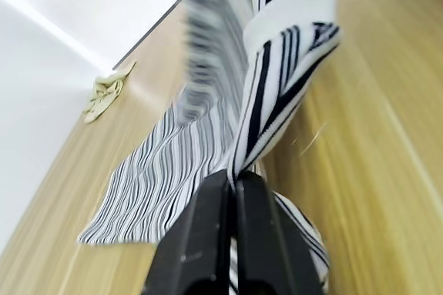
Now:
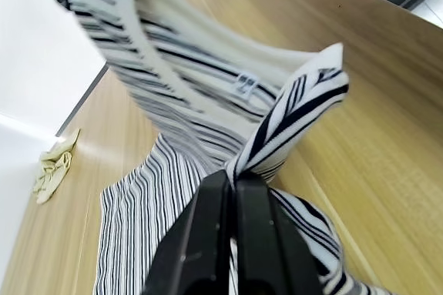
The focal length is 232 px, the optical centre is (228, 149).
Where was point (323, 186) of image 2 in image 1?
[398, 125]
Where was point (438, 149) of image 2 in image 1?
out of view
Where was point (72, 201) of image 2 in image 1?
[115, 122]
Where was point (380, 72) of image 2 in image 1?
out of view
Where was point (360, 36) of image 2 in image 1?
out of view
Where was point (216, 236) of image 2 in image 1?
on the gripper
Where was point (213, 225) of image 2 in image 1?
on the gripper
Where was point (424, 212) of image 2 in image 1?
out of view
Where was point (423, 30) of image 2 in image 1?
out of view
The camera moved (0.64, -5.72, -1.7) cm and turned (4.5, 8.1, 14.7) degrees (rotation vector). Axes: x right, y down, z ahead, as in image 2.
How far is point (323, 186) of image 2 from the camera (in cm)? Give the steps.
In image 1: (398, 125)
Lens distortion: small
Corrected for the turn = (398, 125) rotated by (-4.5, -8.1, -14.7) degrees = (343, 110)
Parallax in y = 110 − 186 = -76 px
Pixels from centre = 110 − 149 = -39 px
Depth = (focal length × move down − pixels from centre × move ahead) / parallax = (232 × (-5.72) − (-39) × (-1.7)) / (-76) = (-1327.04 − 66.3) / (-76) = -1393.34 / (-76) = 18.3 cm
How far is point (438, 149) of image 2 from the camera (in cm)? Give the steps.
In image 1: out of view, so can't triangulate
Depth by eye ≈ 14.8 cm
